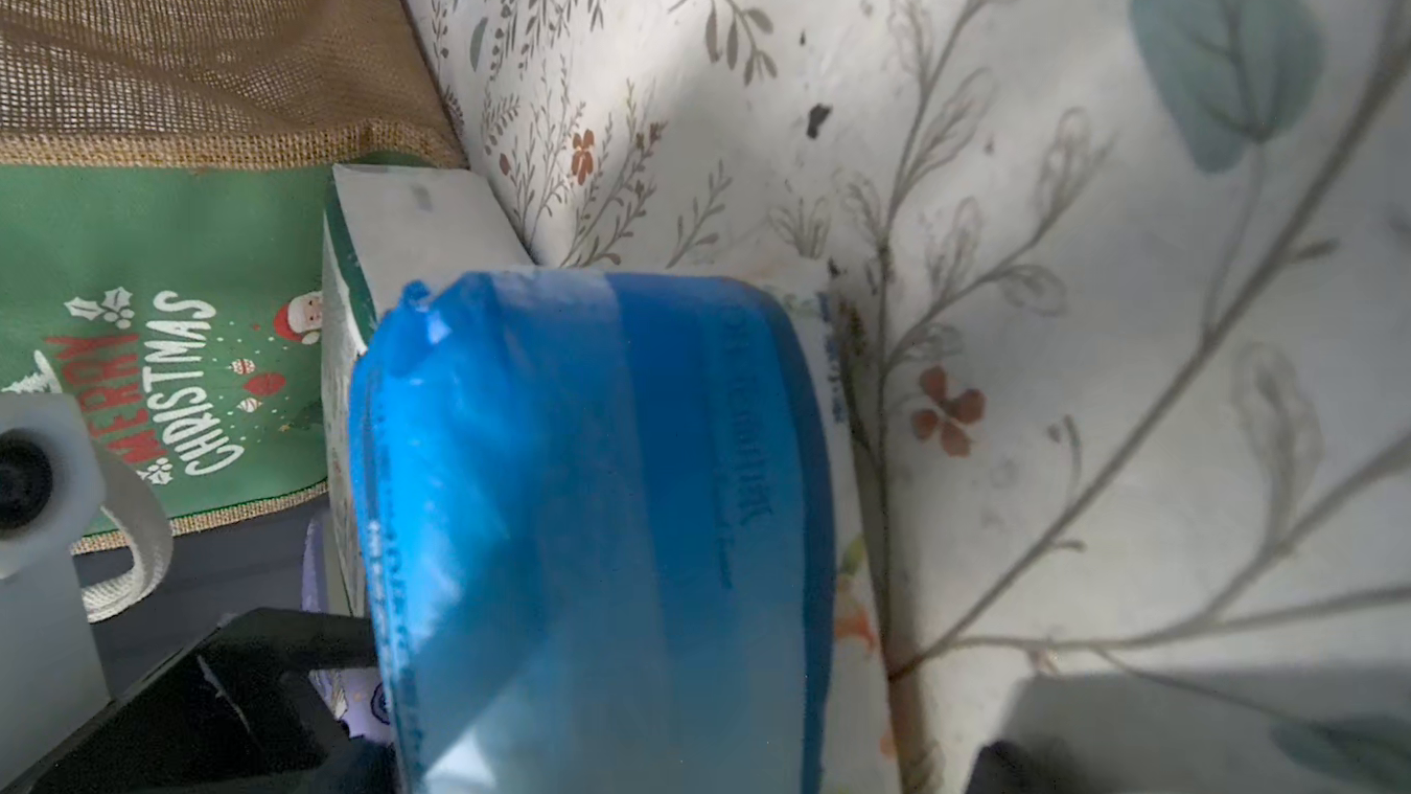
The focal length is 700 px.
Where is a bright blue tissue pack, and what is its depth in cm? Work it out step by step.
Position in the image: (587, 455)
Edge pixels: (378, 645), (830, 645)
Apparent size = 830 − 378 = 452 px
Physical size ≈ 5.5 cm
Distance from the camera = focal length × physical size ÷ apparent size = 700 × 5.5 ÷ 452 = 8.5 cm
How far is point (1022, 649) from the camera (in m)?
0.095
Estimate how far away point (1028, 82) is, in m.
0.087
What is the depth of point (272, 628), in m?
0.182
